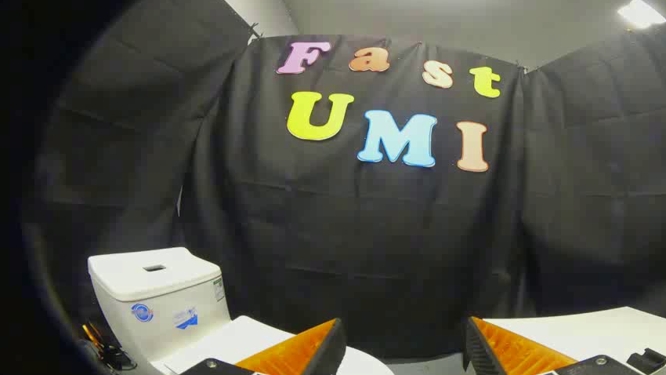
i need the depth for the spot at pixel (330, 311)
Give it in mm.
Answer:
1073 mm
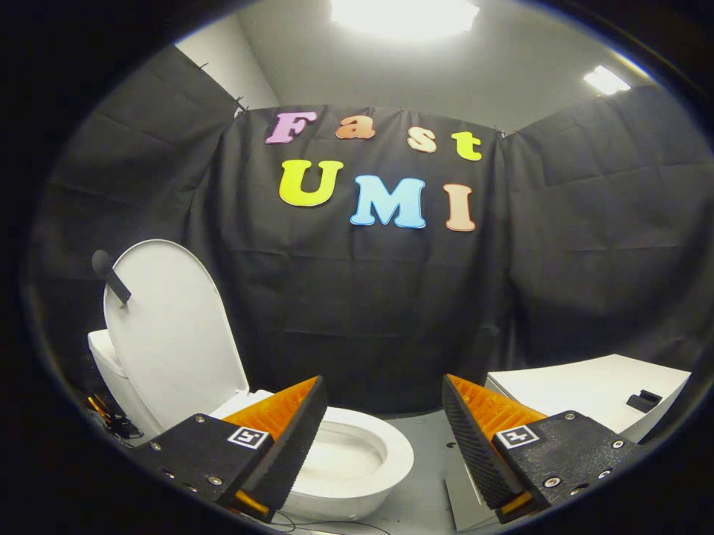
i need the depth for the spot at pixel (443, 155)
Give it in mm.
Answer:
1189 mm
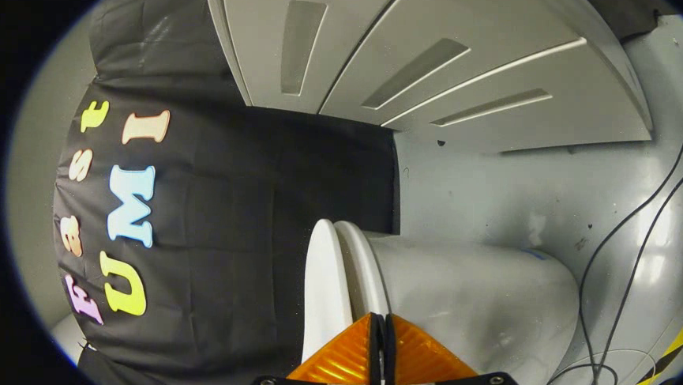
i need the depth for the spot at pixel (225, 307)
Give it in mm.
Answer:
892 mm
